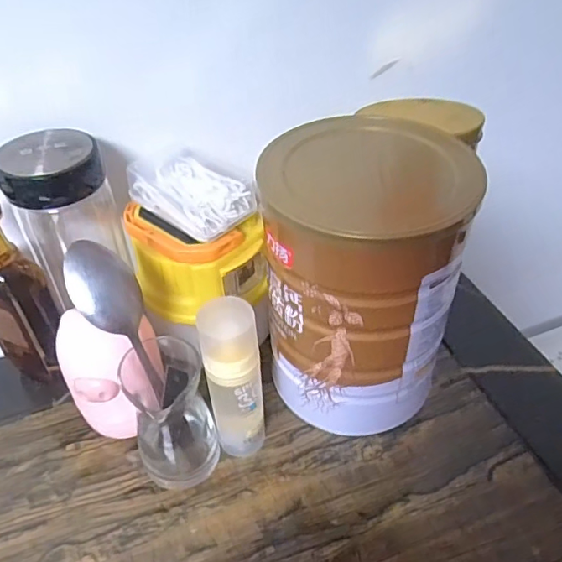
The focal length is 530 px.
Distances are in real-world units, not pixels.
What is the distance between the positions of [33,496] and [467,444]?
1.001ft

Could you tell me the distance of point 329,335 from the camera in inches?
12.60

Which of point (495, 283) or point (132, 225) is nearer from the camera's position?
point (132, 225)

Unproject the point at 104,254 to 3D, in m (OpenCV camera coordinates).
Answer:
(-0.104, -0.016, 0.311)

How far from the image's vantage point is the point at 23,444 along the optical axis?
0.387 m

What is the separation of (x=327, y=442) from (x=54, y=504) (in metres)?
0.192

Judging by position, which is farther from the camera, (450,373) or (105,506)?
(450,373)

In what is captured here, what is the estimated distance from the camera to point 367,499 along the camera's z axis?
353mm

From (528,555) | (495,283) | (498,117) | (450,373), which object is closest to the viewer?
(528,555)

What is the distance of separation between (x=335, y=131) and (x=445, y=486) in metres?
0.246

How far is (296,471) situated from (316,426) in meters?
0.036

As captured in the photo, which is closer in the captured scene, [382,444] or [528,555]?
[528,555]

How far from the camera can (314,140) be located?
0.322 meters

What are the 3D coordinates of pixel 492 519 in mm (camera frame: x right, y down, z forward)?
(137, 154, 341)

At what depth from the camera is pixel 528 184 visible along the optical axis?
92.5 cm

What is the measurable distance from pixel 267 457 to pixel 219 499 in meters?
0.044

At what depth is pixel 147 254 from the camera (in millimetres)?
367

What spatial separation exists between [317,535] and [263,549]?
0.035 metres

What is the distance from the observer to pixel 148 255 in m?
0.367

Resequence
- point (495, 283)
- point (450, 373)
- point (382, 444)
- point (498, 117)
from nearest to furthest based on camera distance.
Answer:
point (382, 444)
point (450, 373)
point (498, 117)
point (495, 283)

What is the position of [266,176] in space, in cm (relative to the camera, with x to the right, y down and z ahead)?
(-0.8, -6.0, 30.2)

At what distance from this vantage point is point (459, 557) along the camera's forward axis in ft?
1.068

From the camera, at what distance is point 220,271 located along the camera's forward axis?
14.32 inches
